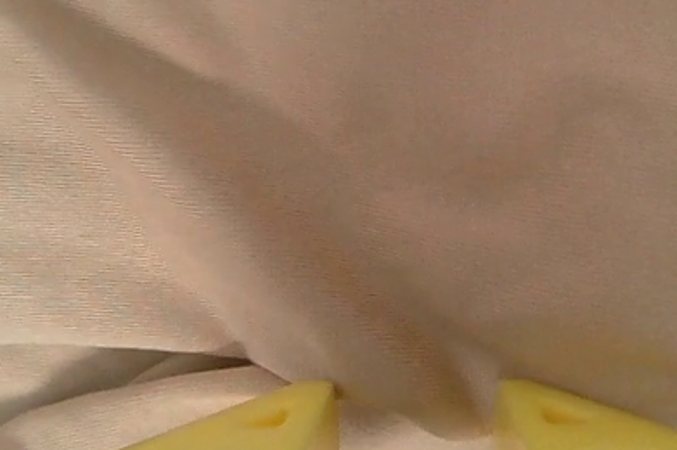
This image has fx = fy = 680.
distance from fingertips to the fabric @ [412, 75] - 4.7 cm
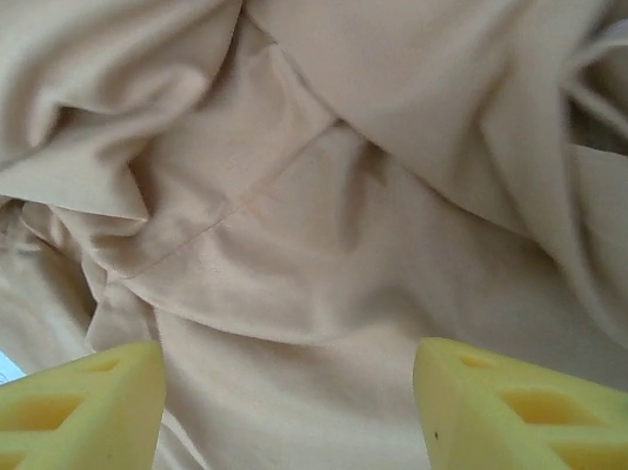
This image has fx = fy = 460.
distance from fingertips to the cloth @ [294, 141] - 7.3 cm
